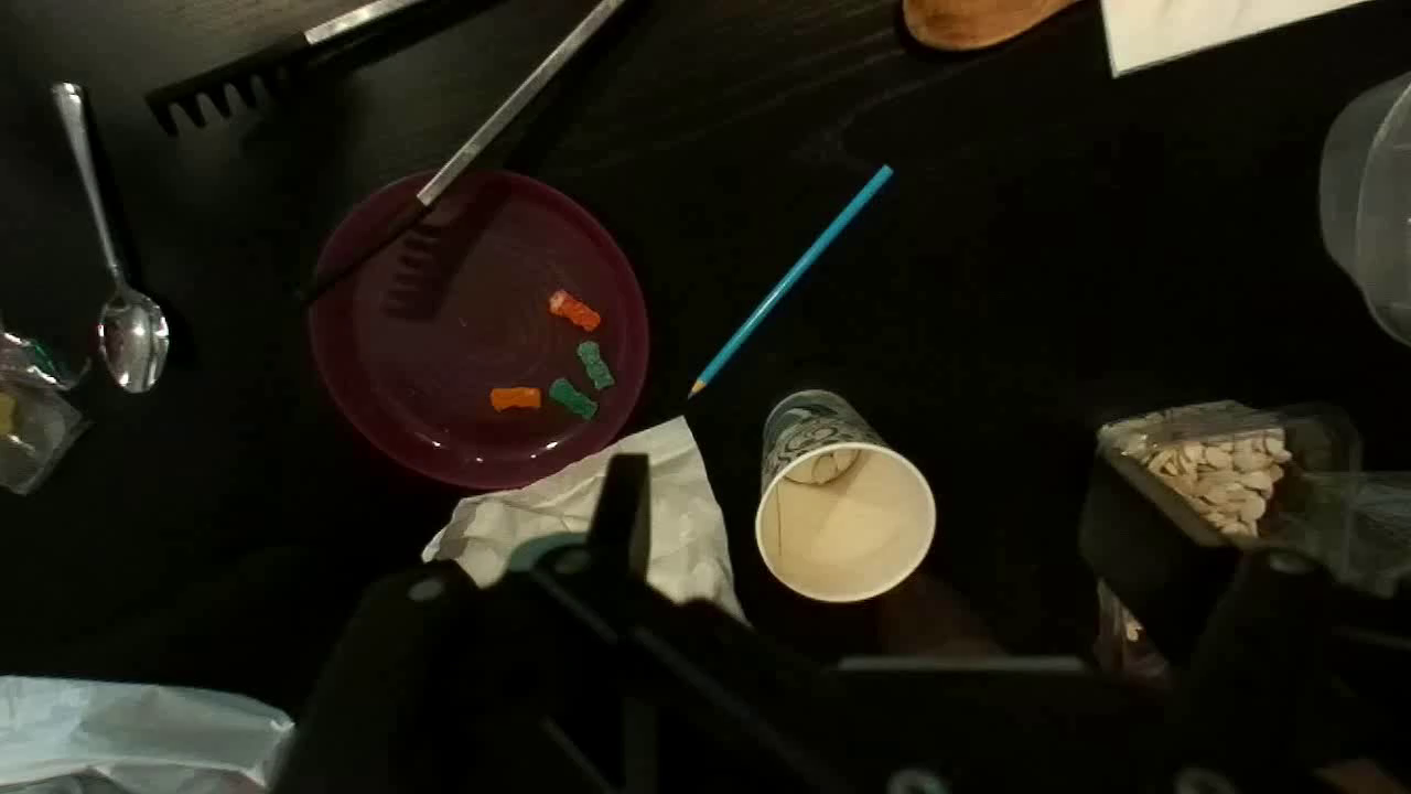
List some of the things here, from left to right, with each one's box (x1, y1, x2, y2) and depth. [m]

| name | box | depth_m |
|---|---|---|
| clear plastic wrapper | [0, 379, 87, 494] | 0.477 |
| clear plastic wrapper | [0, 319, 87, 391] | 0.463 |
| metal spoon | [52, 83, 170, 393] | 0.454 |
| purple plate | [309, 172, 649, 490] | 0.470 |
| white napkin | [422, 417, 744, 621] | 0.503 |
| paper cup | [756, 390, 936, 602] | 0.474 |
| clear plastic wrapper | [1099, 401, 1365, 586] | 0.489 |

